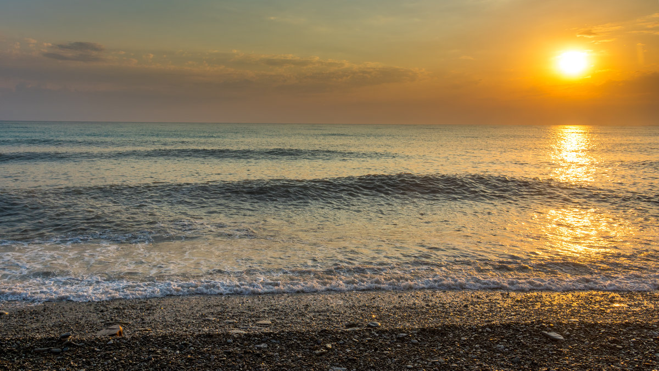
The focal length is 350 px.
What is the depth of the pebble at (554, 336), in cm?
481.6
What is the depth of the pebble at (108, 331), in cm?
483.6
